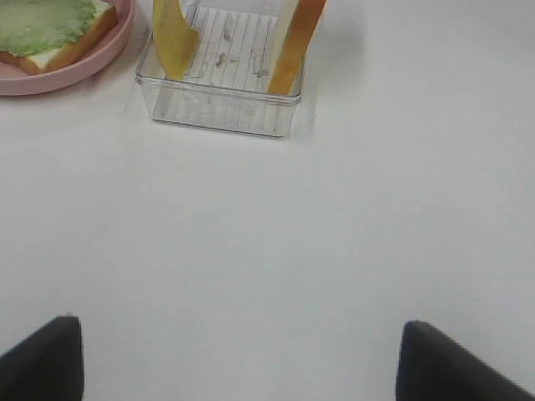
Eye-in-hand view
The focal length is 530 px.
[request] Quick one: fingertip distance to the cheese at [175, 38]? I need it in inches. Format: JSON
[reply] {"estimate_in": 16}
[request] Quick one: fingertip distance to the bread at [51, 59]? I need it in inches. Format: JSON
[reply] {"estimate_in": 16}
